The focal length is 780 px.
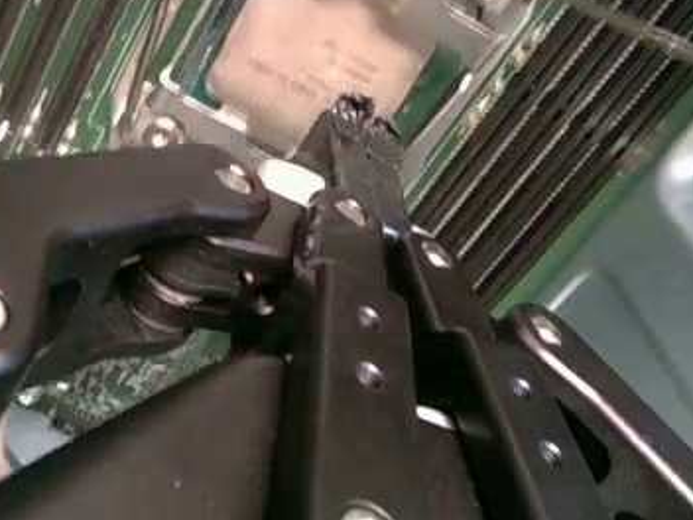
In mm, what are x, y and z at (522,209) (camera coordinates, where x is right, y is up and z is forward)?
(46, 13, 208)

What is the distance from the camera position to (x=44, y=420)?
247 mm

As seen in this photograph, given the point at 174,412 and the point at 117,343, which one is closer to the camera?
the point at 174,412

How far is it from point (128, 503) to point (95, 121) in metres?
0.14

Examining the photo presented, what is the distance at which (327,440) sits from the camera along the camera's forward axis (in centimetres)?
7.3

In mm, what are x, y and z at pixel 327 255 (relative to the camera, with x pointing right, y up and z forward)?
(-3, 1, 108)

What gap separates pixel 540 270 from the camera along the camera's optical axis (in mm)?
220

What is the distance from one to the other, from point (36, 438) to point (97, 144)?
0.12 metres

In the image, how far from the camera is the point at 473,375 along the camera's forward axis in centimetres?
9.8

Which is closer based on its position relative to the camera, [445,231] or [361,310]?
[361,310]

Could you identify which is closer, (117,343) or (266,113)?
(117,343)

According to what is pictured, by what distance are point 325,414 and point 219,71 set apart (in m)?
0.12

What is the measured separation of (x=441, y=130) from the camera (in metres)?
0.19

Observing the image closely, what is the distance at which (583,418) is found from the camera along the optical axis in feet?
0.37

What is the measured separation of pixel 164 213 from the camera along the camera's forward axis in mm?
97

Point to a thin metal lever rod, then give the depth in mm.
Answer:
(648, 38), 184 mm

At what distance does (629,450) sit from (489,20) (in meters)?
0.11

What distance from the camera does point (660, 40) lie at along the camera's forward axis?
182 mm
